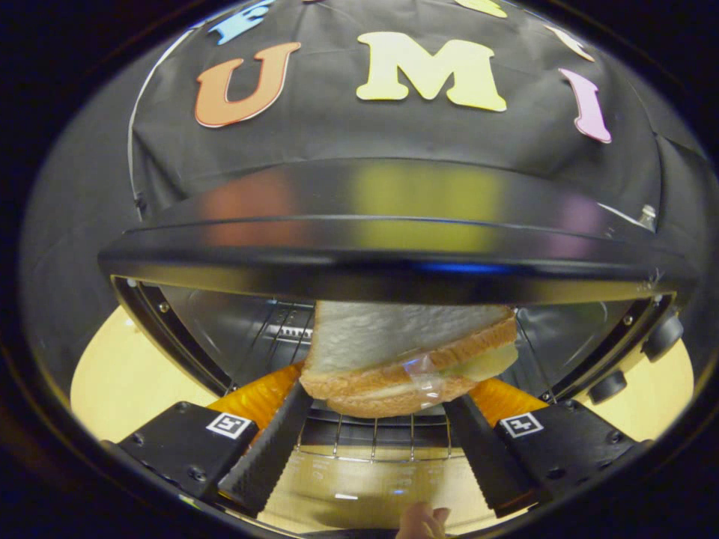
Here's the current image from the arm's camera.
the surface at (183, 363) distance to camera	0.10 metres
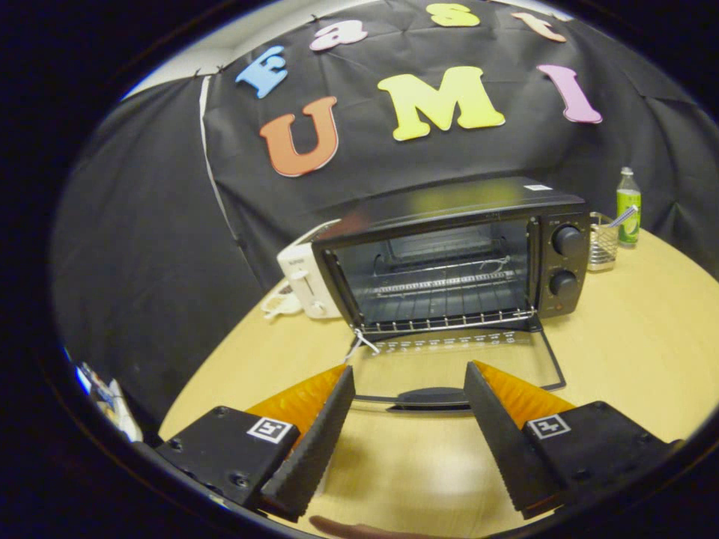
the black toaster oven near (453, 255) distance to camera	0.42 metres
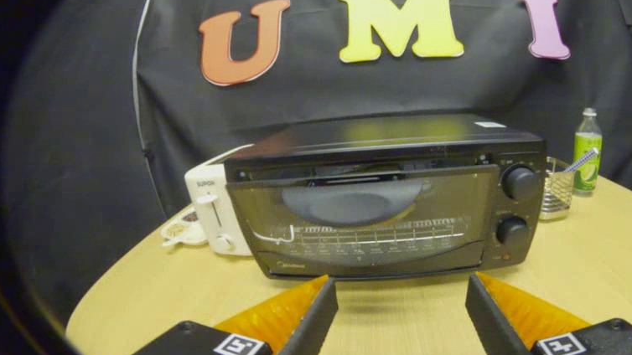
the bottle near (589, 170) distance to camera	0.32 metres
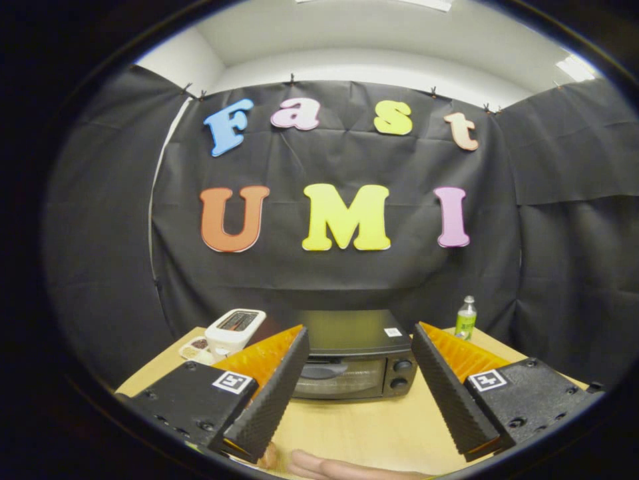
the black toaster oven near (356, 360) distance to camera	0.31 metres
